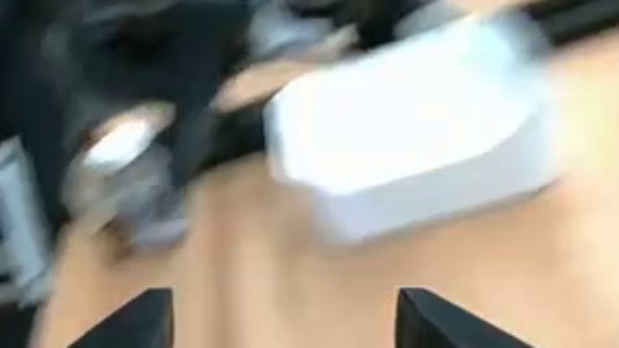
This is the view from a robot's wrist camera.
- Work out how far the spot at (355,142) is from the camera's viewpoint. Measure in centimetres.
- Somewhere near 60.9 centimetres.
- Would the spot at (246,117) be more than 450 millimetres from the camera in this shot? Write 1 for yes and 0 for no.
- 1
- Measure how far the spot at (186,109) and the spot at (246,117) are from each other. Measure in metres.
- Around 0.409 metres, point to point.
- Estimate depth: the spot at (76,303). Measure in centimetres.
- Around 57.0 centimetres.
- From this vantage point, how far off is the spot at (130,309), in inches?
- Close to 3.6 inches.
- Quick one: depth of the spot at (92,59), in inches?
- Depth: 10.1 inches.
